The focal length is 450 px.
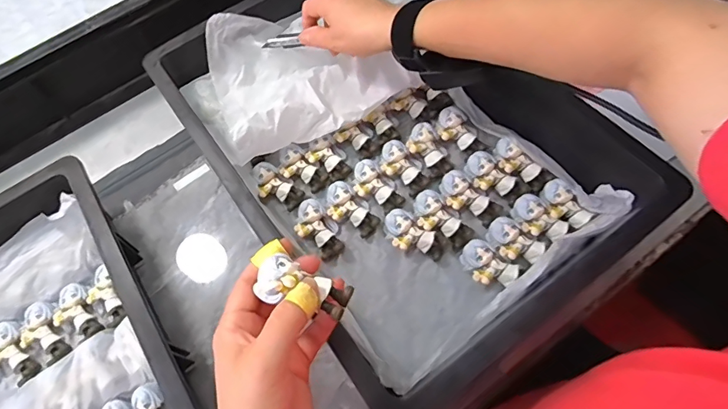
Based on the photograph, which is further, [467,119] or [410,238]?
[467,119]

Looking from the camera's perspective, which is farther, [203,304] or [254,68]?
[254,68]

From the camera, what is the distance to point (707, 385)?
0.228 m

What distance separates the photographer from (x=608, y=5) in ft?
1.000

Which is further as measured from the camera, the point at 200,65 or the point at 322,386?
the point at 200,65

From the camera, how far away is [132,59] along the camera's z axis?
20.10 inches

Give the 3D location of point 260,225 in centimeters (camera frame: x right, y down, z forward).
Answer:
(-9.1, 1.8, 38.6)

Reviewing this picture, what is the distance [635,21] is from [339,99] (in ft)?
0.903

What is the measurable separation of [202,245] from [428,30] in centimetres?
31.3

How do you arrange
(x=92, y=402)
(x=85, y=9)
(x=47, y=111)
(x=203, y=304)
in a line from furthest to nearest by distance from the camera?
(x=85, y=9)
(x=47, y=111)
(x=203, y=304)
(x=92, y=402)

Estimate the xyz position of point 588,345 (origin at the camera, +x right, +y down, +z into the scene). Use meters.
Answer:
(0.256, 0.162, 0.571)

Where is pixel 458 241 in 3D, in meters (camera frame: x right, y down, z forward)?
(0.090, 0.035, 0.459)

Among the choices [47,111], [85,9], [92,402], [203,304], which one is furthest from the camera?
[85,9]

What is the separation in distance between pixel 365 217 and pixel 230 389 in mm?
238

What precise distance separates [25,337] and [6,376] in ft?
0.155

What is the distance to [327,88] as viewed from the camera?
0.495 metres

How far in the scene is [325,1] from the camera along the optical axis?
1.412ft

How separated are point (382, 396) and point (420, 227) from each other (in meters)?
0.172

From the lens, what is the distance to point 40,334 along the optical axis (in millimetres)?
403

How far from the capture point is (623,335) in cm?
73.3

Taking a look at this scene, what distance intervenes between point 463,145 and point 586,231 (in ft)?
0.476

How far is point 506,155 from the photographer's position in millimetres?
483

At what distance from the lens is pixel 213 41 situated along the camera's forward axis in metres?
0.471
